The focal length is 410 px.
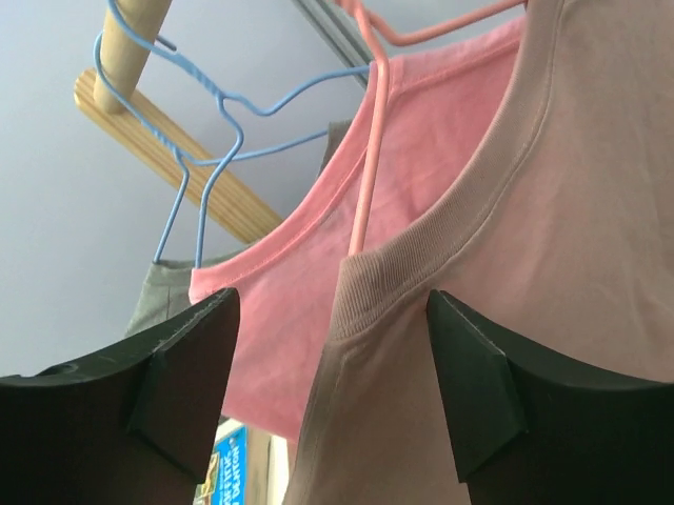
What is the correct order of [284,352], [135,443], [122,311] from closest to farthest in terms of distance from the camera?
[135,443], [284,352], [122,311]

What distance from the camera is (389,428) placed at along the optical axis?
0.468ft

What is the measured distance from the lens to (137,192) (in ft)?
1.59

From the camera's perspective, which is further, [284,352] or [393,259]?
[284,352]

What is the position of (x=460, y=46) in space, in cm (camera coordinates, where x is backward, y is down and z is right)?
(-24.1, -12.1, 7.2)

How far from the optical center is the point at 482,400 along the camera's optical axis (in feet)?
0.31

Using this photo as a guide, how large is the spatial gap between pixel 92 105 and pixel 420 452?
0.37 m

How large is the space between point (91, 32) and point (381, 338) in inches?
19.52

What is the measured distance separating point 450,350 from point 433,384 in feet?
0.11

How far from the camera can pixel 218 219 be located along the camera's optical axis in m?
0.42

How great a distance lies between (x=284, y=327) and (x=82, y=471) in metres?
0.25

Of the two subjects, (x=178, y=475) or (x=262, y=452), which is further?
(x=262, y=452)

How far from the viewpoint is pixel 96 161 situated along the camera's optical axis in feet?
1.52

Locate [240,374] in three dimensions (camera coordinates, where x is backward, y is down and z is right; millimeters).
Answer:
(-328, 97, -78)

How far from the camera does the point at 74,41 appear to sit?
438 millimetres

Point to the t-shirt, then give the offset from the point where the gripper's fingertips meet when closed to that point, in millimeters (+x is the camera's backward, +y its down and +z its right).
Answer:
(506, 210), offset (-8, -34, 67)

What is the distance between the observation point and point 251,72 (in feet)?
1.72

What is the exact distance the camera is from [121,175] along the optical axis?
1.560 feet

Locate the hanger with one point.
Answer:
(365,179)
